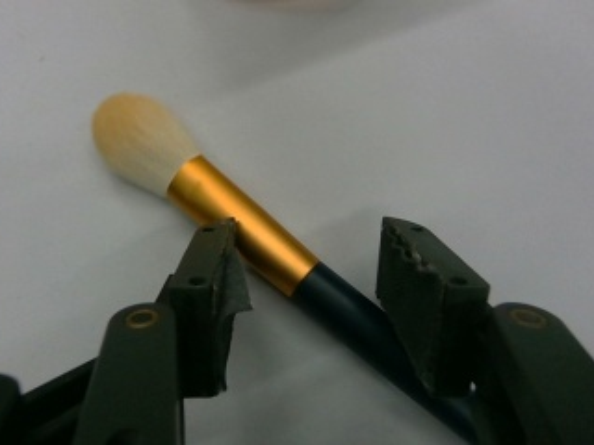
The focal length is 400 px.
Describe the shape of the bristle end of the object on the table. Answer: Rounded, tapered oval
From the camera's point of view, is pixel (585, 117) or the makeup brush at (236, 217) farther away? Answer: Pixel (585, 117).
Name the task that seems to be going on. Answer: Picking up a makeup brush
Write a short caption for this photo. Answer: Makeup brush between gripper jaws
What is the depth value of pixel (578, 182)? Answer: 131 mm.
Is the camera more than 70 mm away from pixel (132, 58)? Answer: Yes.
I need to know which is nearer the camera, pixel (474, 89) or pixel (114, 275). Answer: Pixel (114, 275).
